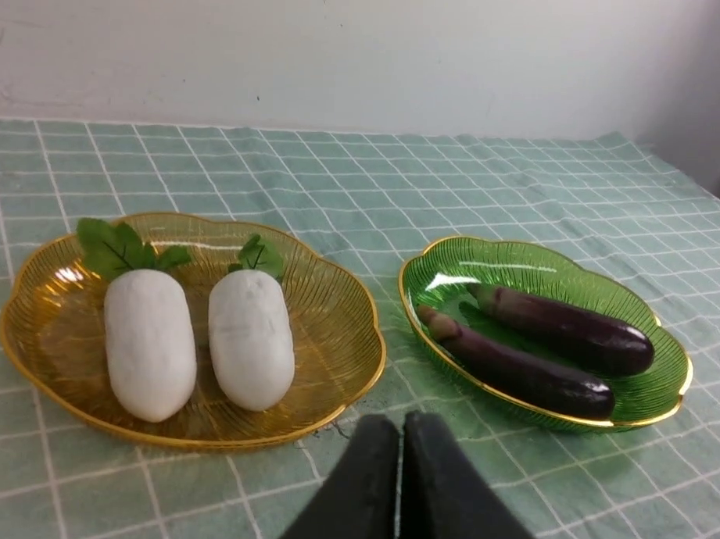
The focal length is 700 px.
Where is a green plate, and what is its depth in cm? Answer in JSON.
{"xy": [460, 260], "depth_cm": 67.3}
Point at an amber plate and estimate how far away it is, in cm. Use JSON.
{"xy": [50, 315], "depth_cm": 48.9}
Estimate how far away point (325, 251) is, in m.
0.69
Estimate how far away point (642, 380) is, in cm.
59.4
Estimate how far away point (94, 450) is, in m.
0.42
